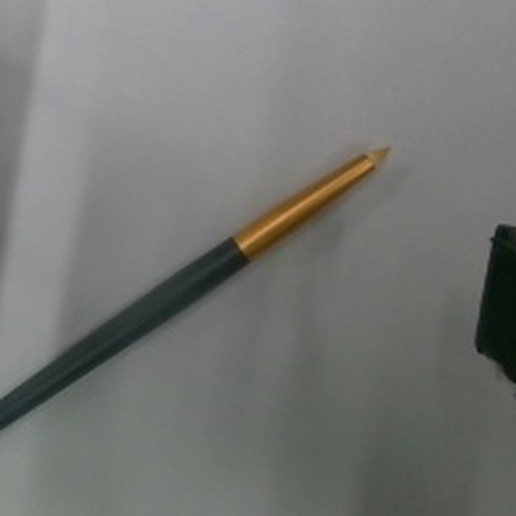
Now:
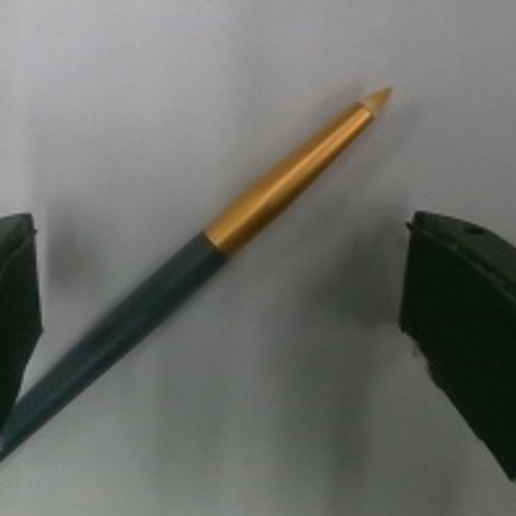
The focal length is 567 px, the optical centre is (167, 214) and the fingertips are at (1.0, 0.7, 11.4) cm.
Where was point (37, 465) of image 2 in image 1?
[46, 429]
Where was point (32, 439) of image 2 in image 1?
[35, 411]
